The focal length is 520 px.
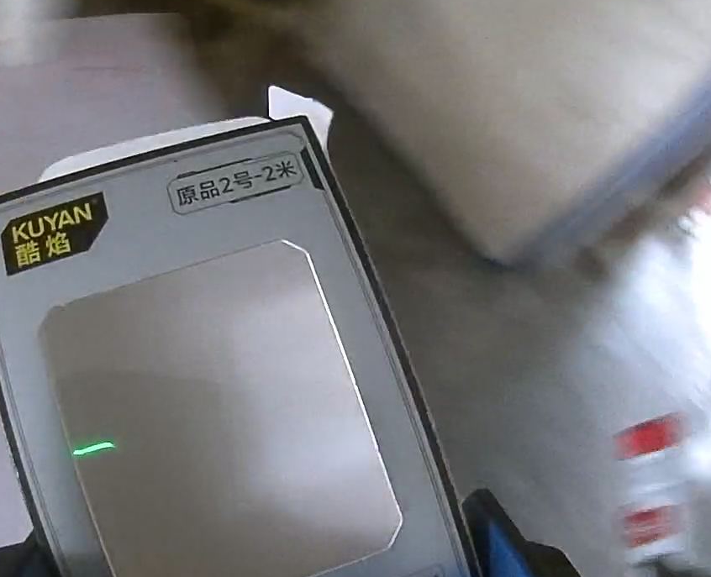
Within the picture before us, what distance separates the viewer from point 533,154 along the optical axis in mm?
1281

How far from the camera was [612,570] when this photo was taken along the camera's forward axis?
1.076m

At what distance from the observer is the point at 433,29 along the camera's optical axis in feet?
4.377

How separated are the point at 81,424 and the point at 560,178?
4.421 feet

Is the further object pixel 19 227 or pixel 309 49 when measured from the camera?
pixel 309 49

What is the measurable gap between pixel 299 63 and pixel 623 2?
3.613ft

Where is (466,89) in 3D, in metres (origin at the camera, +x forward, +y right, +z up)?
(1.339, 0.318, 0.555)

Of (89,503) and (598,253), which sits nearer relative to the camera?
(89,503)

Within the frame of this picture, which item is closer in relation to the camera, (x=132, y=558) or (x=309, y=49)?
(x=132, y=558)

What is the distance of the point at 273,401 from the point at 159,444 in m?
0.022

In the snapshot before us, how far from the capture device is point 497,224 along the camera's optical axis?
1.411m

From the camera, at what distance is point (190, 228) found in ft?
0.315

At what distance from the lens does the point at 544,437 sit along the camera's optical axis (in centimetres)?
120.4

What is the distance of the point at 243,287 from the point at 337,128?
1.518m

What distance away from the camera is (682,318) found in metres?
2.312

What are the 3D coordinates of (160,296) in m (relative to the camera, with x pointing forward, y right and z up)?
(0.091, -0.036, -0.001)

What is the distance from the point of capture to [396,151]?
5.118ft
